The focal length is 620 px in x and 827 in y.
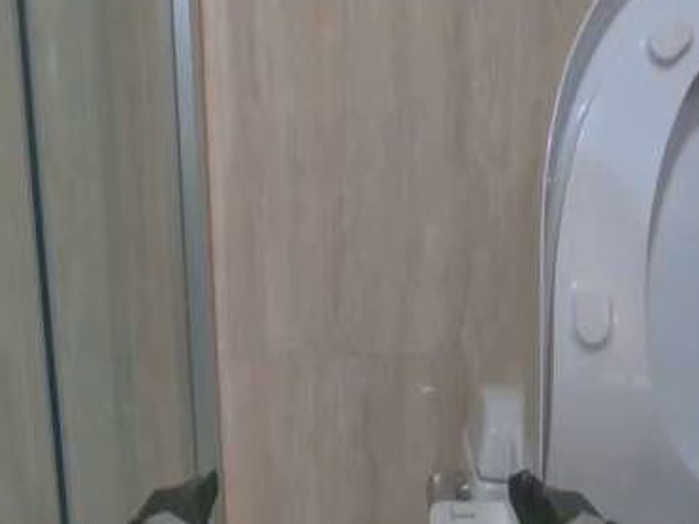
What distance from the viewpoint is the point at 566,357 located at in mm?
514

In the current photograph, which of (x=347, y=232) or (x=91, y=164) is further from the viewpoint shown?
(x=347, y=232)

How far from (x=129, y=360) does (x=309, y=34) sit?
1.364ft

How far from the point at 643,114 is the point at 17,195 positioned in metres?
0.54

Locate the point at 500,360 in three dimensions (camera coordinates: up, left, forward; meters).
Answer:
(-0.107, -0.214, 0.878)

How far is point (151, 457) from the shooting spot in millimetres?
783

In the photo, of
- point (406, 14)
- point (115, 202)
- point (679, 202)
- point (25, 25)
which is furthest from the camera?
point (406, 14)

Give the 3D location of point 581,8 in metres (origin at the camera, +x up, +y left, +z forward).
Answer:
(0.257, -0.312, 0.843)

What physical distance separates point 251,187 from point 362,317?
0.696 feet

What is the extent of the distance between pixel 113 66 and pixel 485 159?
0.49 meters

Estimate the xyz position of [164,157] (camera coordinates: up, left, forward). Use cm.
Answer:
(10.5, 25.0, 82.3)

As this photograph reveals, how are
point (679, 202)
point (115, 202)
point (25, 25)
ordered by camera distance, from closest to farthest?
point (25, 25)
point (679, 202)
point (115, 202)

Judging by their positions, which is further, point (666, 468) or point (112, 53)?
point (112, 53)

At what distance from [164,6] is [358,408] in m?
0.49

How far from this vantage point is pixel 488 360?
2.878 ft

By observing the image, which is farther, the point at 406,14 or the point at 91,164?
the point at 406,14

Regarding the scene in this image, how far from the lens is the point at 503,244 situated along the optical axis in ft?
2.84

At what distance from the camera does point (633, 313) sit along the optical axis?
52.8 cm

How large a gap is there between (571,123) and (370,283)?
360 mm

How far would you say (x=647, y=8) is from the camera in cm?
60.3

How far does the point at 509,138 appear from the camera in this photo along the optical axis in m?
0.86

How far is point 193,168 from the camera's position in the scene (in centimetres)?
84.7

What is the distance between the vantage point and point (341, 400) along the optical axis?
2.890ft
